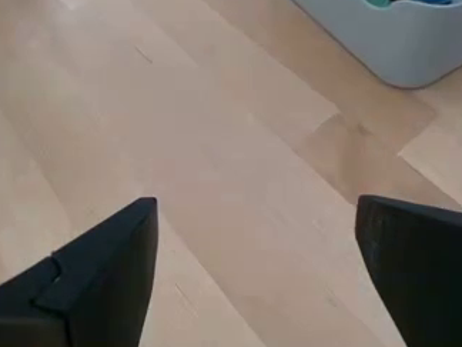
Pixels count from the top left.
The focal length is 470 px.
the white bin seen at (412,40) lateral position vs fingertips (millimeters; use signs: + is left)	-108
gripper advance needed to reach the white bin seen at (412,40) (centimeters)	19.4
